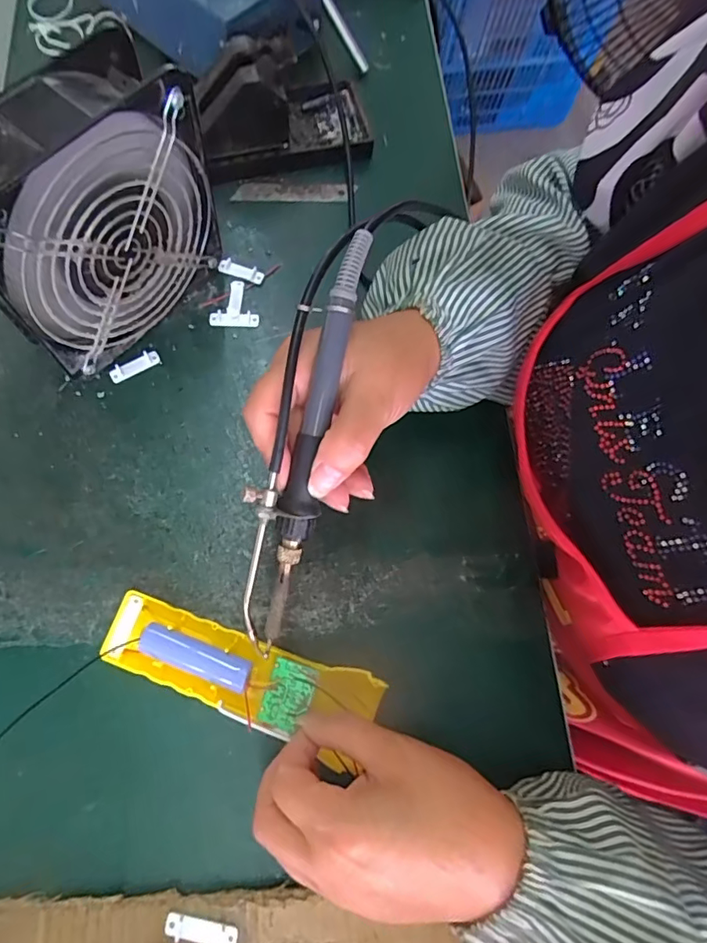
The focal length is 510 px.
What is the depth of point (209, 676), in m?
0.277
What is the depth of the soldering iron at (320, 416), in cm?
24.2
